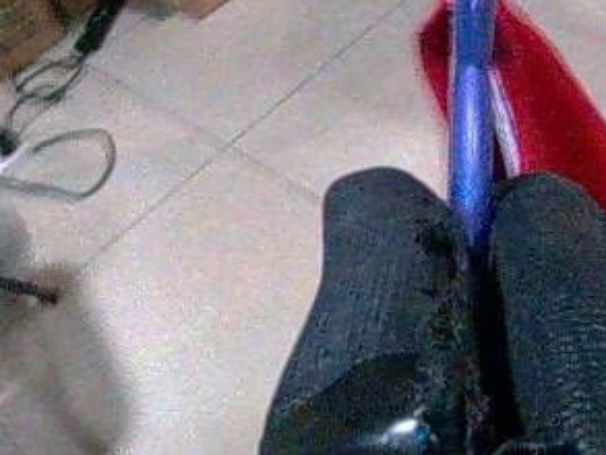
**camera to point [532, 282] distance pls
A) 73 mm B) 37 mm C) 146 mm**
A)

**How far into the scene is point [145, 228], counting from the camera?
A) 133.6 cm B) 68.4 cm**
A)

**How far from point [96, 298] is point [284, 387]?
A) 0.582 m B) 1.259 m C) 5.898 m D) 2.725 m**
B)

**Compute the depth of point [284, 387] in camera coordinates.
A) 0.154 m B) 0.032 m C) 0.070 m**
C)

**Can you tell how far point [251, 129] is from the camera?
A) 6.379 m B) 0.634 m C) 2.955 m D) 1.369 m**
D)

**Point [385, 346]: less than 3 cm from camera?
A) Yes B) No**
B)

